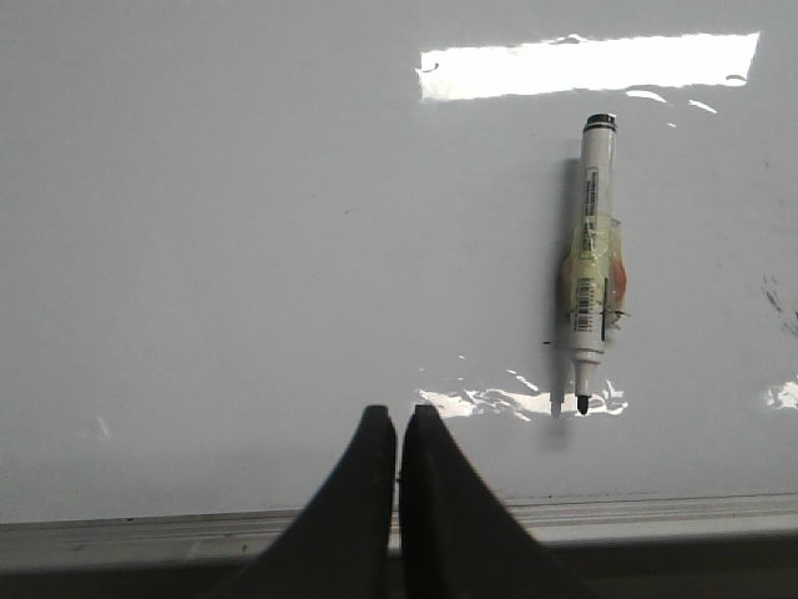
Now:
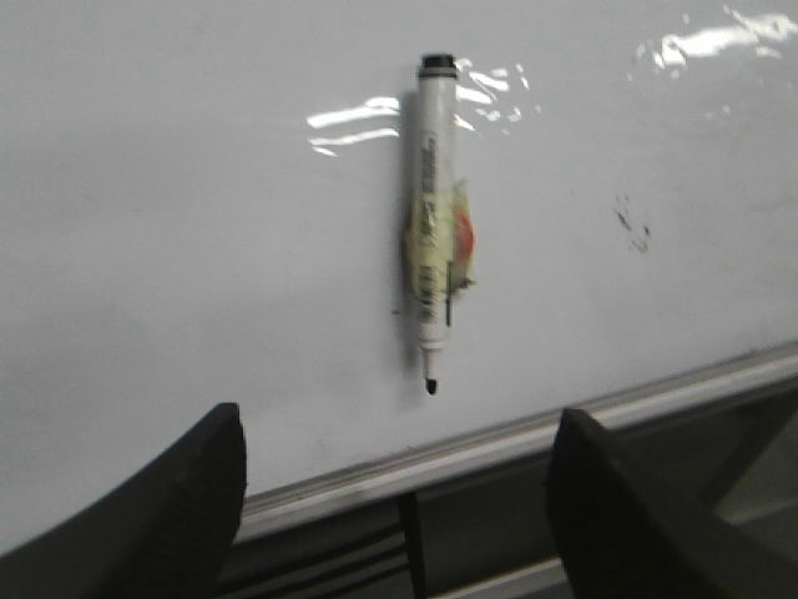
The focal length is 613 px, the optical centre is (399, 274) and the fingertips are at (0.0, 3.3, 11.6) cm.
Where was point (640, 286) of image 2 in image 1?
[796, 371]
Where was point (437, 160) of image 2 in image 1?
[597, 188]
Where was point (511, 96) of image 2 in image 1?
[659, 176]
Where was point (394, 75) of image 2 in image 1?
[559, 146]
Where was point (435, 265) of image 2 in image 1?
[593, 278]
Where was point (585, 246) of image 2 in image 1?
[735, 317]
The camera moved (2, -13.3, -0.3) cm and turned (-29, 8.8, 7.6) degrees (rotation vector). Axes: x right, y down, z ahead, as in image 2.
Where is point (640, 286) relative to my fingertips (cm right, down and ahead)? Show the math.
Same point in image 1: (796, 371)
Lens distortion: small
With the camera's turn undone = (796, 371) rotated by (29, -8.8, -7.6) degrees = (683, 8)
Parallax in y = 8 - 286 = -278 px
Pixels from centre = 8 - 274 = -266 px
Depth = (focal length × move down - pixels from centre × move ahead) / parallax = (613 × (-13.3) - (-266) × (-0.3)) / (-278) = (-8152.9 - 79.8) / (-278) = -8232.7 / (-278) = 29.6 cm
Right of the camera = (x - centre x) × depth / focal length = (640 - 399) × 29.6 / 613 = 11.6 cm
Down from the camera = (y - centre y) × depth / focal length = (286 - 274) × 29.6 / 613 = 0.6 cm
From the fingertips = (right, down, depth) - fingertips = (11.6, 0.6, 29.6) - (0.0, 3.3, 11.6) = (11.6, -2.7, 18.0) cm
Between the fingers? no
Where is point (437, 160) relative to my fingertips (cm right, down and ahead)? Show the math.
Same point in image 1: (597, 188)
Lens distortion: small
With the camera's turn undone = (597, 188) rotated by (29, -8.8, -7.6) degrees = (491, -202)
Parallax in y = -202 - 160 = -362 px
Pixels from centre = -202 - 274 = -476 px
Depth = (focal length × move down - pixels from centre × move ahead) / parallax = (613 × (-13.3) - (-476) × (-0.3)) / (-362) = (-8152.9 - 142.8) / (-362) = -8295.7 / (-362) = 22.9 cm
Right of the camera = (x - centre x) × depth / focal length = (437 - 399) × 22.9 / 613 = 1.4 cm
Down from the camera = (y - centre y) × depth / focal length = (160 - 274) × 22.9 / 613 = -4.3 cm
From the fingertips = (right, down, depth) - fingertips = (1.4, -4.3, 22.9) - (0.0, 3.3, 11.6) = (1.4, -7.6, 11.3) cm
Between the fingers? no
